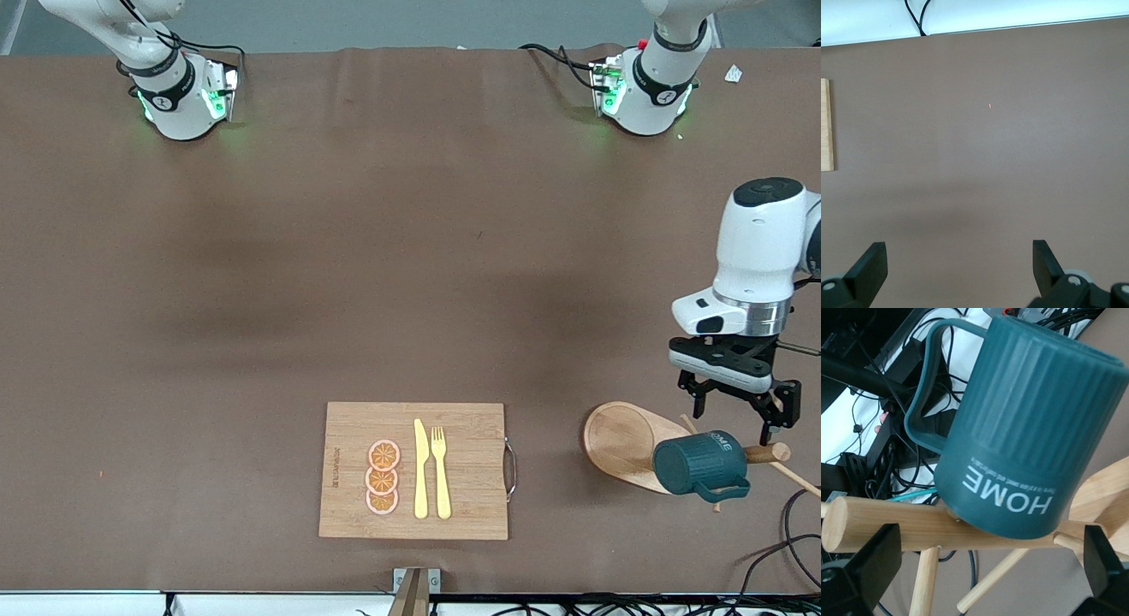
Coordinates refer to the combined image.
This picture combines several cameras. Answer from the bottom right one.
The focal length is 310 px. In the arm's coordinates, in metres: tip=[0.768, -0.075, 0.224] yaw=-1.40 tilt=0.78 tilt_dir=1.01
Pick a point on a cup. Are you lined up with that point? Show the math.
Cup: pixel (1034, 439)
Where the gripper would land, going straight down: (1061, 546)
Error right in the picture ≈ 0.048 m (measured parallel to the ground, though from here the point appears left of the landing spot)
Error up in the picture ≈ 0.039 m
Picture right, in the arm's axes = (cos(yaw), sin(yaw)) = (cos(-1.40), sin(-1.40)) = (0.170, -0.985)
Picture up, in the arm's axes = (-sin(yaw), cos(yaw)) = (0.985, 0.170)
Move = error right · picture right + error up · picture up = 0.048 · (0.170, -0.985) + 0.039 · (0.985, 0.170) = (0.047, -0.041) m
Target = tip + move = (0.768, -0.075) + (0.047, -0.041) = (0.815, -0.116) m
Distance to move = √(0.047² + (-0.041)²) = 0.062 m
Lined up (within 0.02 m)? 0.062 ≥ 0.02, so no
